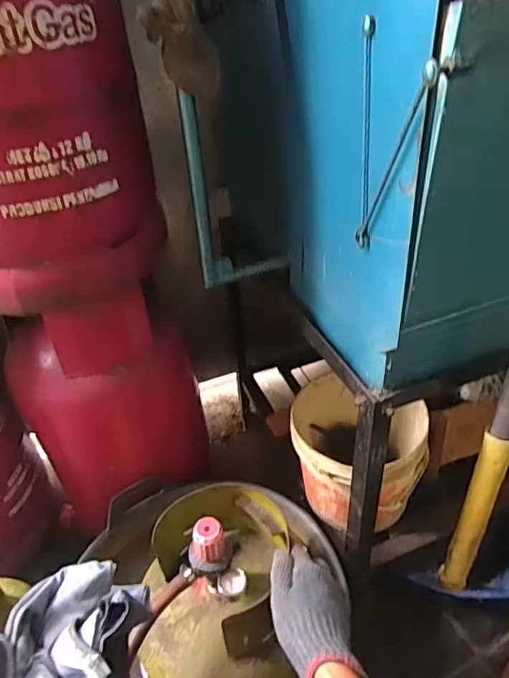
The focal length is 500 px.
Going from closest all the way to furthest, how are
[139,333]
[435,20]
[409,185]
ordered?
[435,20]
[409,185]
[139,333]

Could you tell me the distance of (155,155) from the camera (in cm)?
86.9

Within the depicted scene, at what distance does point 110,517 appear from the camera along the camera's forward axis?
2.728 feet

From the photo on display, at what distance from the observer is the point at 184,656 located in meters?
0.642

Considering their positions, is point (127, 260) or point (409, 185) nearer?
point (409, 185)

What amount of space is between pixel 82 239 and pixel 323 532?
1.842ft

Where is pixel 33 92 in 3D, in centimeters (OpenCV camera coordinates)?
(-21.5, -24.0, 49.0)

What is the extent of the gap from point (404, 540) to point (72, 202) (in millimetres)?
694

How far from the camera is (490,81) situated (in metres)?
0.679

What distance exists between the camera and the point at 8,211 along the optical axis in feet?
1.770

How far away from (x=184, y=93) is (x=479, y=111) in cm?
42.0

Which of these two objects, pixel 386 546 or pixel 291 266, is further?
pixel 386 546

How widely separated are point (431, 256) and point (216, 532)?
1.651 feet

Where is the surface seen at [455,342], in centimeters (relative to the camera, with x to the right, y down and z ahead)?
(22.8, 0.4, 57.2)

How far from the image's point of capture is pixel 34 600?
48.9 centimetres

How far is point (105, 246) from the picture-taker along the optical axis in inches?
23.84

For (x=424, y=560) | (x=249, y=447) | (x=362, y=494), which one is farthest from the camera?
(x=249, y=447)

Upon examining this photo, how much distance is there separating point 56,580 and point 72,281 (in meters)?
0.328

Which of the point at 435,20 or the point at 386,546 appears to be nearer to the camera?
the point at 435,20

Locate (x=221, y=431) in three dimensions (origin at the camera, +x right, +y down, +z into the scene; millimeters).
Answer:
(-79, 225, 1225)

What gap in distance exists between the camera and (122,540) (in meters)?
0.838

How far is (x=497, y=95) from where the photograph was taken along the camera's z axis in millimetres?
684

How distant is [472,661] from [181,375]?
2.099 ft
